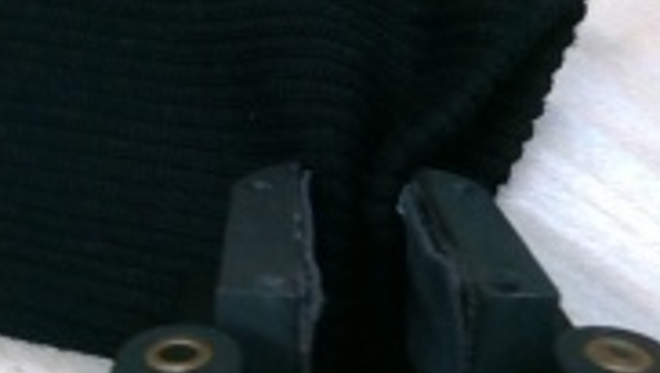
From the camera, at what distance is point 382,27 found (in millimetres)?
108

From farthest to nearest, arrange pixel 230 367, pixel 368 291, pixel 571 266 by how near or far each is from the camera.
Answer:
1. pixel 571 266
2. pixel 368 291
3. pixel 230 367

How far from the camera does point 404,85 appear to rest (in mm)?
106

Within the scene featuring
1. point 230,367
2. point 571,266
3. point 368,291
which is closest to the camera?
point 230,367

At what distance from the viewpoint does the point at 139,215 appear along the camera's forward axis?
9.8 cm

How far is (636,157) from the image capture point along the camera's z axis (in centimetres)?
12.5

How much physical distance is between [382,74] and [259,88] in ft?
0.054

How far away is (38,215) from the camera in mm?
98

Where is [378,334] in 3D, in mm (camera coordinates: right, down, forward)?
(6, 18, 94)

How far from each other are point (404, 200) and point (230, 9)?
0.123ft

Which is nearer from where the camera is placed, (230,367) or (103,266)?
(230,367)

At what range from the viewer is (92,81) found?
0.108m

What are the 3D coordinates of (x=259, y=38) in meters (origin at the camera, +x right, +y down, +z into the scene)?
(-0.010, -0.020, 0.105)

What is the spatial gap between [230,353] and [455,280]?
0.023 metres

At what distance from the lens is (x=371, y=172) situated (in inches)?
3.92

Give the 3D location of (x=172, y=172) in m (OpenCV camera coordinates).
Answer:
(-0.020, -0.002, 0.101)

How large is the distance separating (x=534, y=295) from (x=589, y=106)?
2.50 inches

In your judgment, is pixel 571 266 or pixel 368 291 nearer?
pixel 368 291

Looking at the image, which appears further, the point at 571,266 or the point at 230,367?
the point at 571,266

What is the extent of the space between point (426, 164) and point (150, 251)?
0.119ft

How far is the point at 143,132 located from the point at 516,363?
0.057m

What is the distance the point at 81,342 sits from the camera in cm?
9.4

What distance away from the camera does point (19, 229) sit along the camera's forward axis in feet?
0.320
